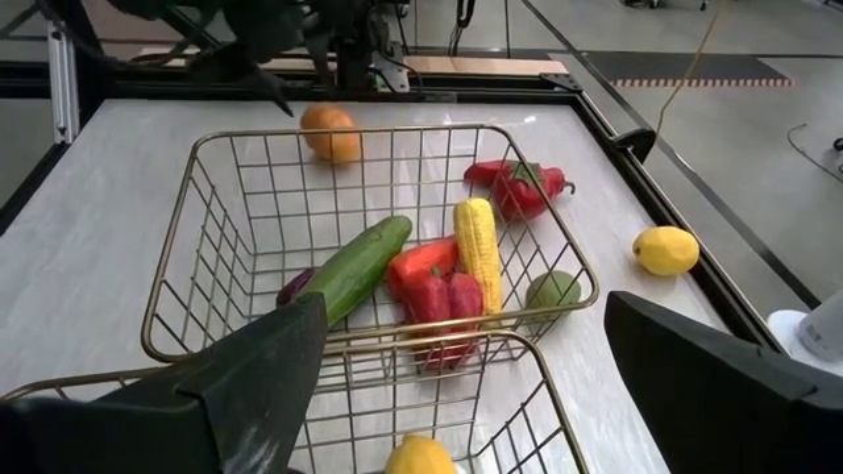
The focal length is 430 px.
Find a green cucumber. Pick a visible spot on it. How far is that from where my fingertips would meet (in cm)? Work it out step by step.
Where the fingertips would meet: pixel (469, 312), depth ≈ 10.9 cm
Green cucumber: pixel (347, 278), depth ≈ 36.7 cm
Forward = object depth - fingertip depth = 36.7 - 10.9 = 25.8 cm
Right of the fingertips ≈ -7.9 cm
Down from the fingertips ≈ 1.5 cm
Straight-line distance = sqrt(forward^2 + right^2 + down^2) = sqrt(25.8^2 + (-7.9)^2 + 1.5^2) = 27.0 cm
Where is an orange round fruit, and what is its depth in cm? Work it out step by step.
Pixel: (335, 146)
Opposite edges: (330, 104), (330, 159)
Apparent size = 159 - 104 = 55 px
Physical size ≈ 7.1 cm
Depth = focal length * physical size / apparent size = 430 * 7.1 / 55 = 55.5 cm
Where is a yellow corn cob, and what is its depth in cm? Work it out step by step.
Pixel: (472, 211)
Opposite edges: (461, 258), (498, 254)
Apparent size = sqrt((498 - 461)^2 + (258 - 254)^2) = 37 px
Physical size ≈ 3.3 cm
Depth = focal length * physical size / apparent size = 430 * 3.3 / 37 = 38.4 cm
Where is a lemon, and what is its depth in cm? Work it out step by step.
Pixel: (665, 248)
Opposite edges: (666, 227), (666, 275)
Apparent size = 275 - 227 = 48 px
Physical size ≈ 5.2 cm
Depth = focal length * physical size / apparent size = 430 * 5.2 / 48 = 46.6 cm
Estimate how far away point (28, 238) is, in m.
0.422
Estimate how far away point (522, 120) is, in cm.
67.7
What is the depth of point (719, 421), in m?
0.071
